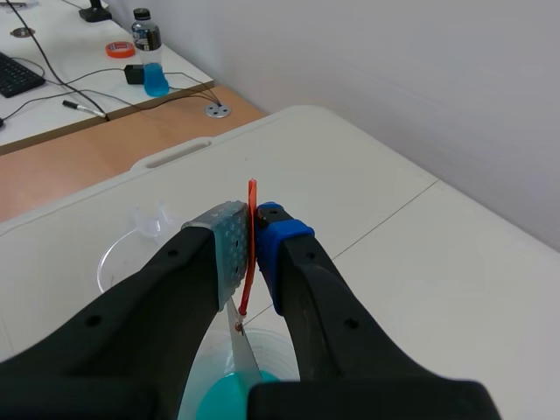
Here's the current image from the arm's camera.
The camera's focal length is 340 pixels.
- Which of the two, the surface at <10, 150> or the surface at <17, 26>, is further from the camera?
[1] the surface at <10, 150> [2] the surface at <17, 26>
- 2
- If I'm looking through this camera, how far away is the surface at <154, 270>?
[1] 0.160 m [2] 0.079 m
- 2
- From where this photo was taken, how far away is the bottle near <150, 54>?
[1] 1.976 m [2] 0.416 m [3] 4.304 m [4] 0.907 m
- 4
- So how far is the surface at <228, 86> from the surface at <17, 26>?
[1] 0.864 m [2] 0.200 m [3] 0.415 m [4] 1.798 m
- 1
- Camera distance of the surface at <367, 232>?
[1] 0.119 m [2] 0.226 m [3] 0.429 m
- 3
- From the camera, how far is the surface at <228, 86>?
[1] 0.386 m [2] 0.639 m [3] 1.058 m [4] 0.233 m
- 3
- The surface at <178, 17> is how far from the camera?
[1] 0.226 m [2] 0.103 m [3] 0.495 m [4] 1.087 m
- 4
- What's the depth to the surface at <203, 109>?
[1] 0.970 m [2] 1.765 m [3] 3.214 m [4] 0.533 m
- 1
